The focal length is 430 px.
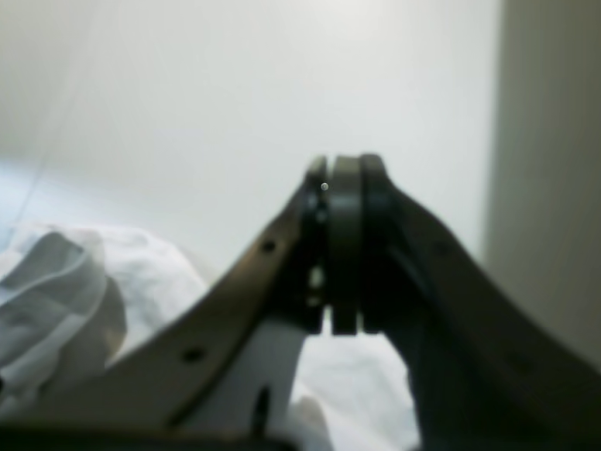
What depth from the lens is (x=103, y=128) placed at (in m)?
0.430

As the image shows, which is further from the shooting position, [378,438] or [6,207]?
[6,207]

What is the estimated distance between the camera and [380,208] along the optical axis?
9.5cm

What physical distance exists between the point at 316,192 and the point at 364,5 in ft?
1.000

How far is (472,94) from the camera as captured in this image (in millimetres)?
280

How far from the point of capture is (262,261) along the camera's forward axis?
0.083 metres

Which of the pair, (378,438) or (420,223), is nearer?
(420,223)

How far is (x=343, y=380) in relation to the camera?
25.1cm

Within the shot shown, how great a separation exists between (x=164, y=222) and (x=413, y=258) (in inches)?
11.98

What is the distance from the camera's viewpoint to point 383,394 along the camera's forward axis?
0.785 ft

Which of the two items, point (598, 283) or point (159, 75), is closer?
point (598, 283)

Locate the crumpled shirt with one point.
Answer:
(50, 294)

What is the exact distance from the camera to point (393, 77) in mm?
312

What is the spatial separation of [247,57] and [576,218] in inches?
11.70

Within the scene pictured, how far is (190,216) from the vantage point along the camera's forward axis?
0.349 meters

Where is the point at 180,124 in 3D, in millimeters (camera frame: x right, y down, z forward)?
(-104, -90, 389)

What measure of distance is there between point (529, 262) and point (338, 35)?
0.778 feet

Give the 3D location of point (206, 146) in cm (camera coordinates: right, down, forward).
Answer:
(-7.7, -6.6, 36.7)
